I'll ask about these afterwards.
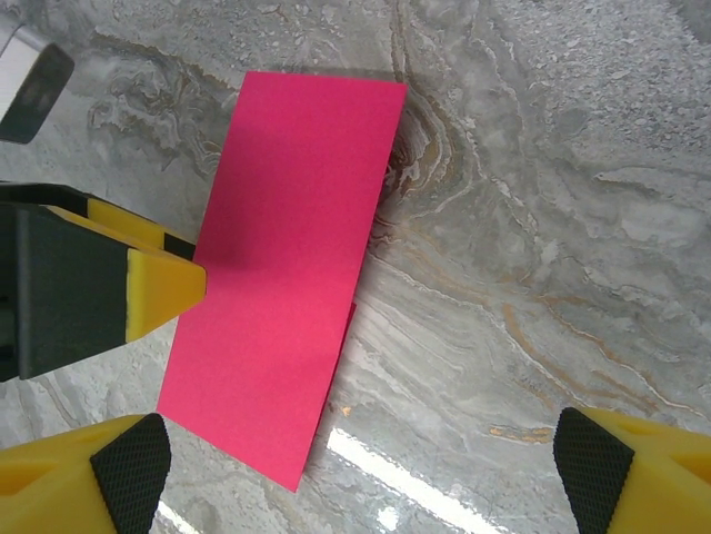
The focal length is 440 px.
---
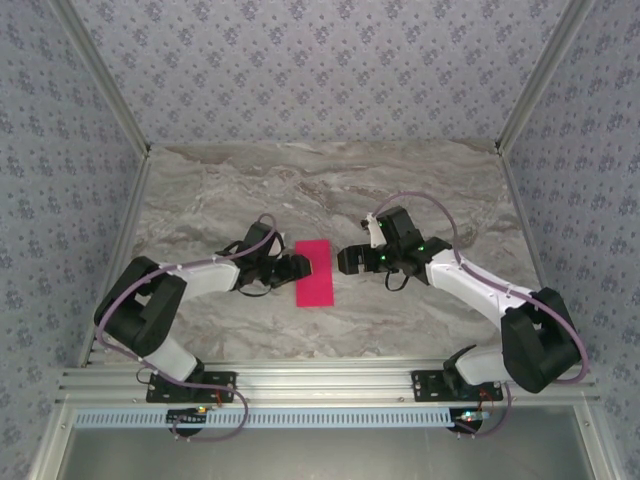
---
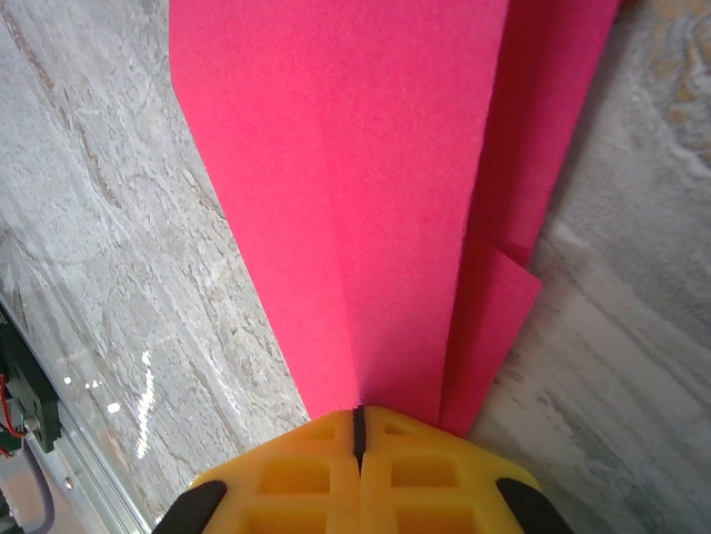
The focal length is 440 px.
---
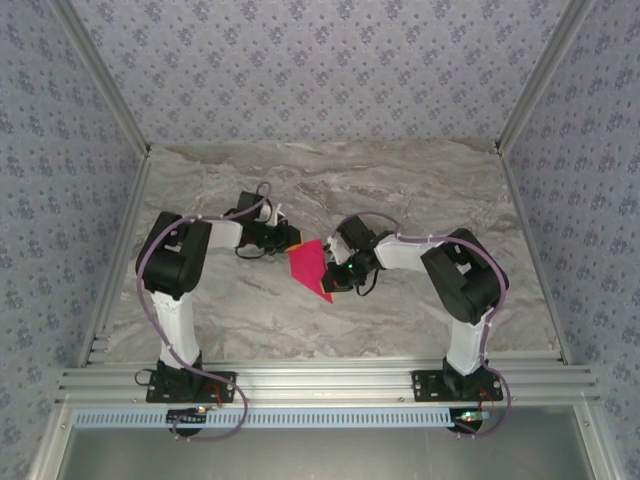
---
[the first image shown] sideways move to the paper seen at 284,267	Left: 4cm.
